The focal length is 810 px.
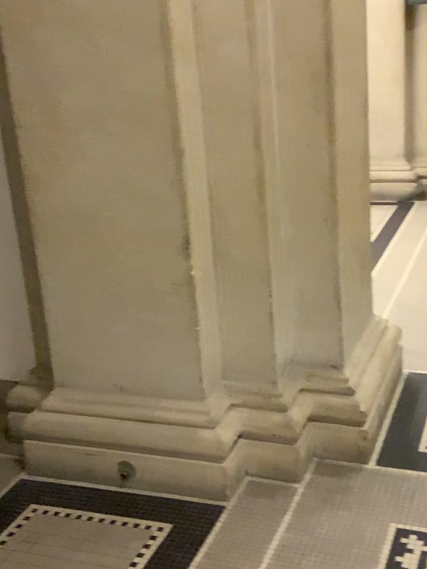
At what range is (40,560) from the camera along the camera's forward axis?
2279mm

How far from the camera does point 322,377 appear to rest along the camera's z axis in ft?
8.88

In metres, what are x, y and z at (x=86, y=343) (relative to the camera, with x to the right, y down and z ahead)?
(-0.40, 0.19, 2.59)

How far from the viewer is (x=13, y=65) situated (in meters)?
2.36

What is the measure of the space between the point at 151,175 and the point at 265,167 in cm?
35

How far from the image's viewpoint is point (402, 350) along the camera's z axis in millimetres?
3372

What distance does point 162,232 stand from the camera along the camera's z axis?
7.81 feet

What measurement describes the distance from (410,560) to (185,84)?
1.45m

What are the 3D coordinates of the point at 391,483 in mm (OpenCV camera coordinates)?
(547, 614, 2485)

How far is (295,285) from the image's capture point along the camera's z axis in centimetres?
259

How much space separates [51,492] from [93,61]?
1.34 meters

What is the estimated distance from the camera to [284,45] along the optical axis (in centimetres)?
232

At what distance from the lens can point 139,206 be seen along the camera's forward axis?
2.37 metres

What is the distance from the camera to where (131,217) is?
2.39 metres

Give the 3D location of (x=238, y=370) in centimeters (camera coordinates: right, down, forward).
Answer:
(8, 27, 257)

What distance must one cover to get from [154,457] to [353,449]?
2.12 feet
